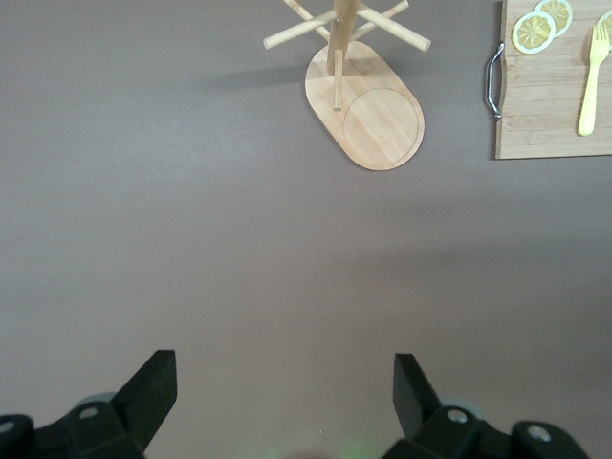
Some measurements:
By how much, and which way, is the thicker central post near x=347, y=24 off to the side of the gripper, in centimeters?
Right by 4.9 centimeters.

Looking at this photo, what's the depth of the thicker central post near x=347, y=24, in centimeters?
Approx. 37.1 centimeters.

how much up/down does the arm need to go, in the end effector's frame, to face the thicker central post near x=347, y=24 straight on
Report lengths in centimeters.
Up by 25.4 centimeters.

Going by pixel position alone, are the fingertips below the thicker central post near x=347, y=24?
Yes.

